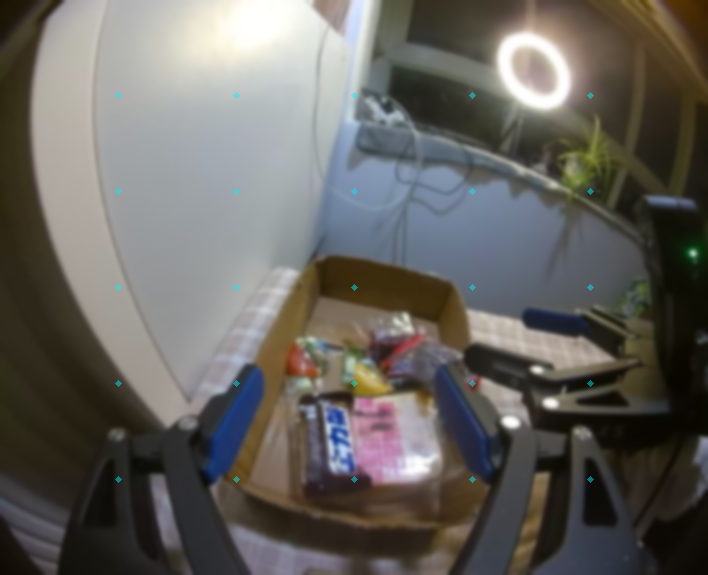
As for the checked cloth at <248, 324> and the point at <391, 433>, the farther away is the checked cloth at <248, 324>.
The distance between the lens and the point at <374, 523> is 109mm.
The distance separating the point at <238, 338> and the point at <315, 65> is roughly 412mm.
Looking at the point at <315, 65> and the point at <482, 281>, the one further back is the point at <482, 281>.
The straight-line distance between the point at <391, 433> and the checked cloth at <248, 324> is 206mm.
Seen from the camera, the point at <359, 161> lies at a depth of 653mm.
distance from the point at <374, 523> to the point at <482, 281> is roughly 788mm
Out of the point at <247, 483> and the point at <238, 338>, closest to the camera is the point at <247, 483>.
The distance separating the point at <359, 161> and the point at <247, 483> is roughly 690mm.
